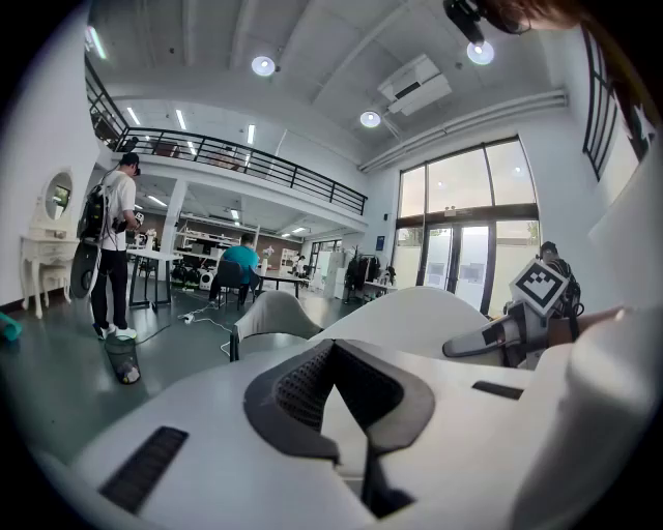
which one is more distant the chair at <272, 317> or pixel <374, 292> Pixel <374, 292> is deeper.
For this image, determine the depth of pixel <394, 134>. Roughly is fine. Looks like 12 feet.
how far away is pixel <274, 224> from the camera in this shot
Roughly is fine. Roughly 20 feet.
